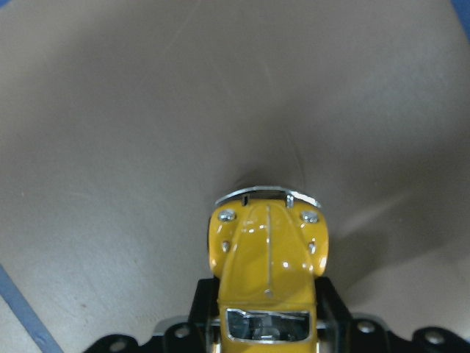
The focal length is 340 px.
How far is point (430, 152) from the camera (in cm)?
14.5
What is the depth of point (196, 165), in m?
0.15
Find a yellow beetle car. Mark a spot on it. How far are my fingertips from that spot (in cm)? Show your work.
Where the fingertips would meet: pixel (263, 299), depth ≈ 16.0 cm
Yellow beetle car: pixel (268, 232), depth ≈ 14.0 cm
Ahead = object depth - fingertip depth = 14.0 - 16.0 = -2.0 cm
Right of the fingertips ≈ 0.1 cm
Down from the fingertips ≈ -3.5 cm
Distance = sqrt(ahead^2 + right^2 + down^2) = sqrt((-2.0)^2 + 0.1^2 + (-3.5)^2) = 4.0 cm
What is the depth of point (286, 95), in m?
0.14
